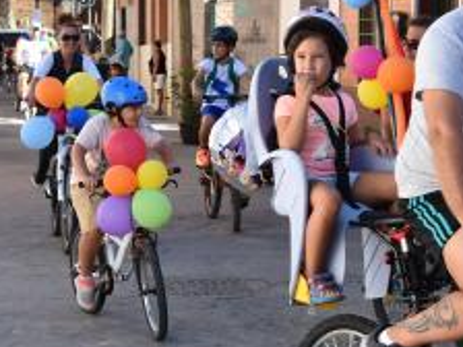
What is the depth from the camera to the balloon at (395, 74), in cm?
836.7
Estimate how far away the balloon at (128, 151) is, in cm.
830.5
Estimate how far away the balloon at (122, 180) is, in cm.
822.7
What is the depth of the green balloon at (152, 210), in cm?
813.3
